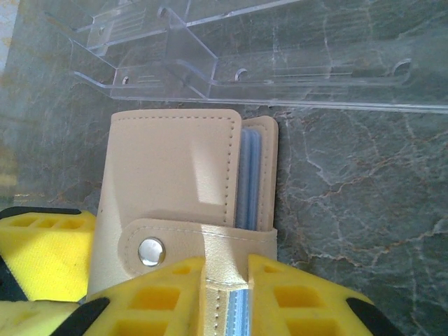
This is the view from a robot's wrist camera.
Prompt: Compute the displacement from the fingertips to the credit cards seen at column 250, row 175 in the end-effector frame.
1) right: 0.3 inches, down: 1.0 inches, forward: 0.8 inches
2) right: 0.3 inches, up: 1.0 inches, forward: 0.8 inches
Response: 2

